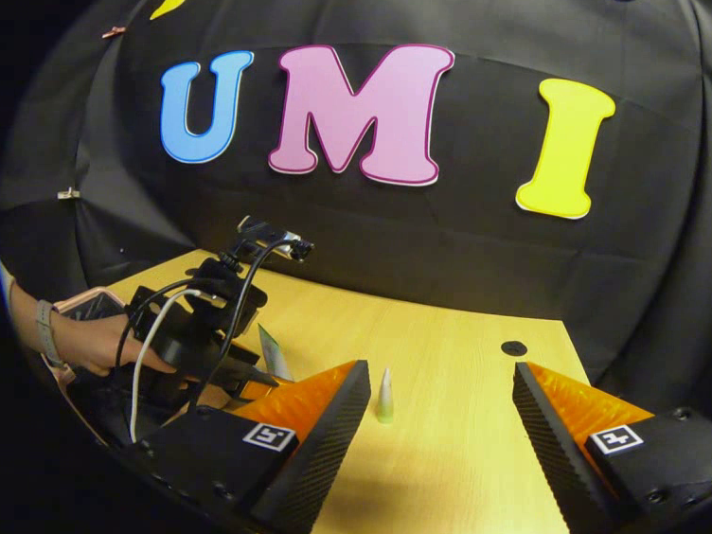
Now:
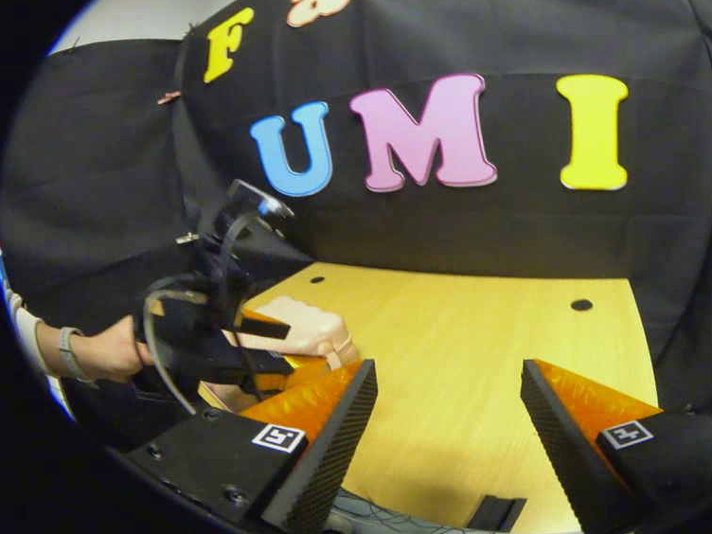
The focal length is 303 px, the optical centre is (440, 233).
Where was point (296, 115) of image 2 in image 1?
[216, 63]
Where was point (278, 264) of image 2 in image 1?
[155, 244]
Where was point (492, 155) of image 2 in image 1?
[438, 151]
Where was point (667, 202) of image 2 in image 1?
[626, 240]
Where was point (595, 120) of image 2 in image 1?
[571, 134]
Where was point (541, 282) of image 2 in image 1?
[461, 314]
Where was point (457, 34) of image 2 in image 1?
[441, 4]
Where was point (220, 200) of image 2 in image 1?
[111, 155]
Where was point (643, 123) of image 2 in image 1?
[621, 150]
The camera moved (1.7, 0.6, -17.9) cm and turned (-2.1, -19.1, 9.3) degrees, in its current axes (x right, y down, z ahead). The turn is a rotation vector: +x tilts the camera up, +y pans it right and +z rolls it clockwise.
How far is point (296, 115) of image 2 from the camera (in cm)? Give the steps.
In image 1: (216, 63)
Lens distortion: too large to triangulate
Depth ≈ 79.4 cm
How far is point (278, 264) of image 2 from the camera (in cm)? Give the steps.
In image 1: (155, 244)
Lens distortion: too large to triangulate
Depth ≈ 110.6 cm
